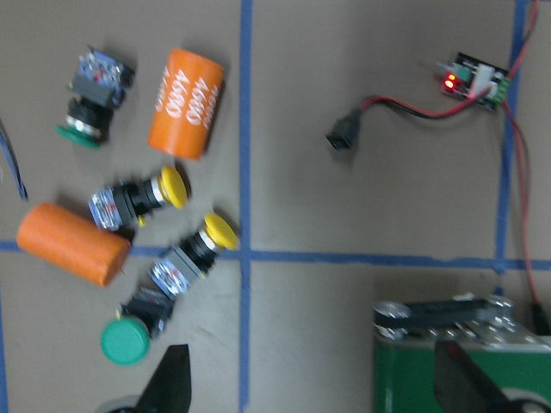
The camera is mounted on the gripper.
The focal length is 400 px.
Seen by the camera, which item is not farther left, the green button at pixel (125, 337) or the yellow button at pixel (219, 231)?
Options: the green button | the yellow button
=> the yellow button
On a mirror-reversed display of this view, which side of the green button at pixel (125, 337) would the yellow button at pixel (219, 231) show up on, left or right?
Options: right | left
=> left
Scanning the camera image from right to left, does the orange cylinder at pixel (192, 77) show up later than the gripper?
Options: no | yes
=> yes
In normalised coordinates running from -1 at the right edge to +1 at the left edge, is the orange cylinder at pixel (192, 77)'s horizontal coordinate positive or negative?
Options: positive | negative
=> positive
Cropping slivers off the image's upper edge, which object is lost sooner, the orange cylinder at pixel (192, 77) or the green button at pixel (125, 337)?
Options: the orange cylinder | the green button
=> the orange cylinder
